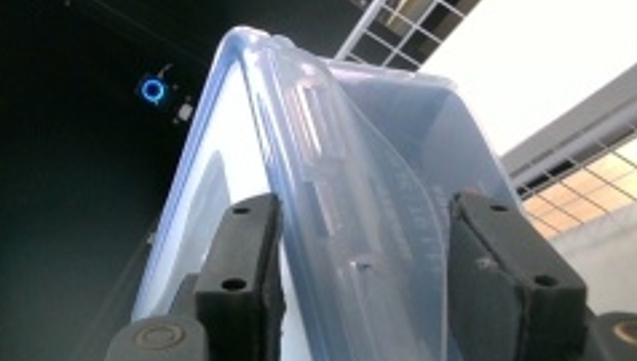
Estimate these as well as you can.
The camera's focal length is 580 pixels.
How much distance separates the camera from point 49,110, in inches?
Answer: About 58.4 in.
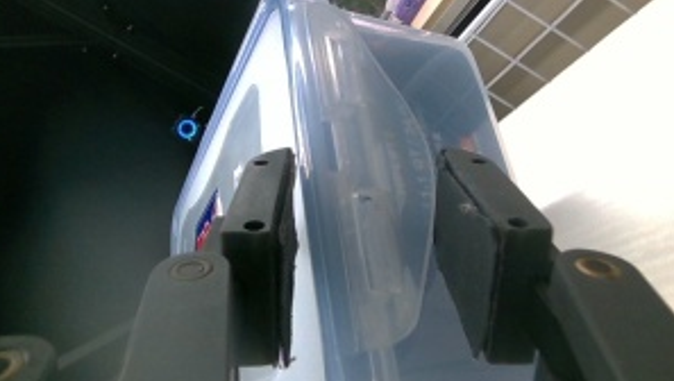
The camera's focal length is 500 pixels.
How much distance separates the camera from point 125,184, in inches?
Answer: About 56.0 in.
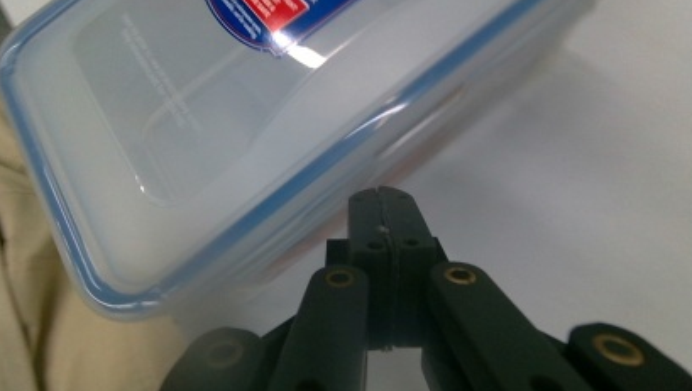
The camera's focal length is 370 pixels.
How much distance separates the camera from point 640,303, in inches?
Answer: About 6.4 in.
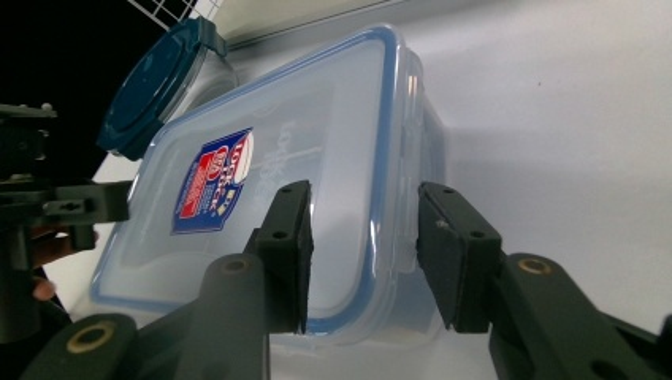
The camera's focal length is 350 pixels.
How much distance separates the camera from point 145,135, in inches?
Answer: About 10.8 in.
